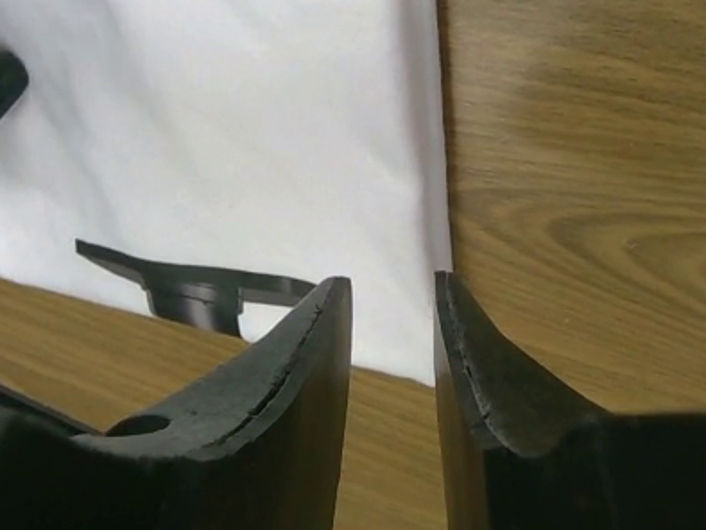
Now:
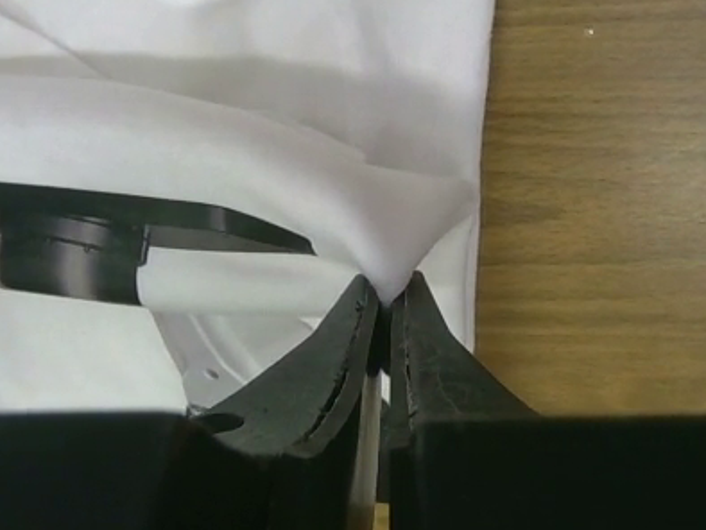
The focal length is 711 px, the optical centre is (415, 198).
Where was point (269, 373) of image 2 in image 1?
on the gripper
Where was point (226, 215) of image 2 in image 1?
moved
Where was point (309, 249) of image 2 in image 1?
moved
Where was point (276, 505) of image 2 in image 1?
on the gripper
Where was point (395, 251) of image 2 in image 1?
moved
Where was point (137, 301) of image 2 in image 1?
moved
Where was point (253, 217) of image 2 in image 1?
moved
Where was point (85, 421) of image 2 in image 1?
on the gripper
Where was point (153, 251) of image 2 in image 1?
moved
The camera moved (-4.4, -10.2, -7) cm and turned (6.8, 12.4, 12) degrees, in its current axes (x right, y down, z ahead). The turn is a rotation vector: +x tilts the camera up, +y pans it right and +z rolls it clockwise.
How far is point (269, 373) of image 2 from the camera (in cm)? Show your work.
Same point in image 1: it moves with the camera, so can't triangulate
Depth ≈ 9.2 cm
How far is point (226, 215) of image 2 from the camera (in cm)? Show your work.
Same point in image 1: it moved, so can't triangulate
Depth ≈ 16.8 cm
